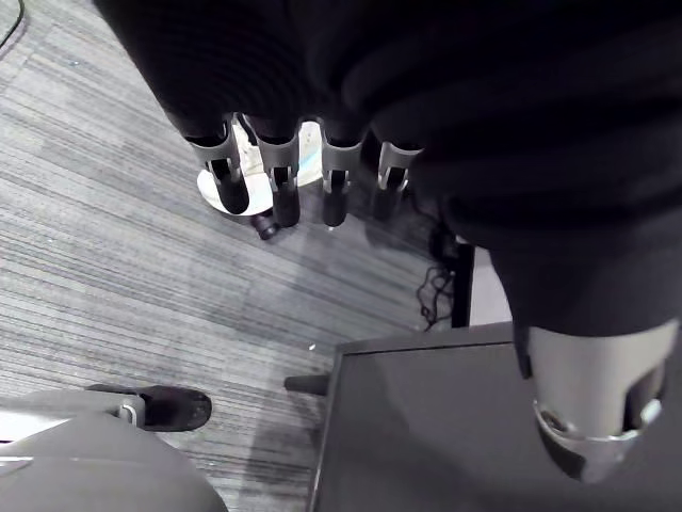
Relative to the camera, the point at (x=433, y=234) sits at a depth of 89.3cm.
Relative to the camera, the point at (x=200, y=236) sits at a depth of 61.2cm.
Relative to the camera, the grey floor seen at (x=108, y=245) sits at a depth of 54.5cm.
